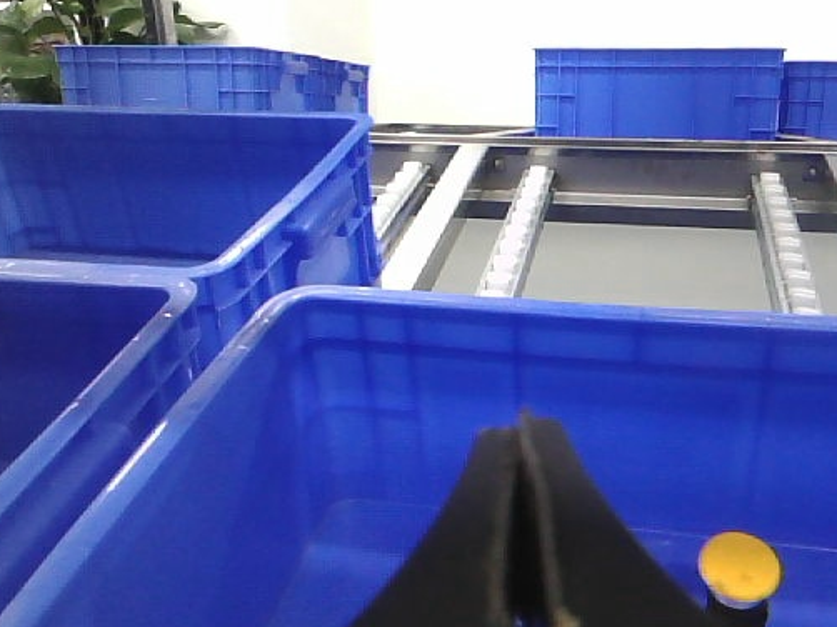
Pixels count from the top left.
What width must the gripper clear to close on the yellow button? 3.9 centimeters
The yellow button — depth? 40.6 centimeters
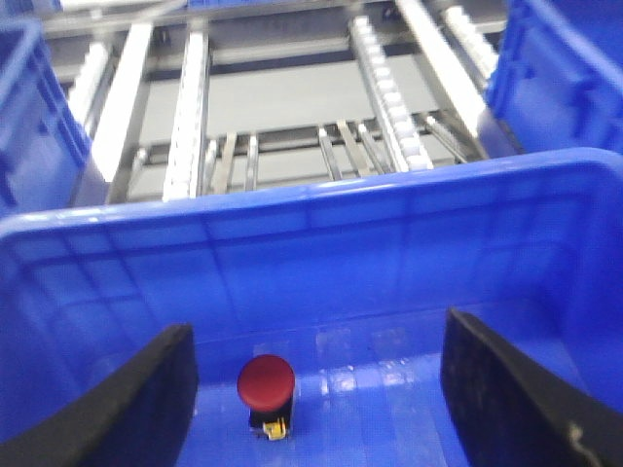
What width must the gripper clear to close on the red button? 3.7 centimeters
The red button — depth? 32.6 centimeters
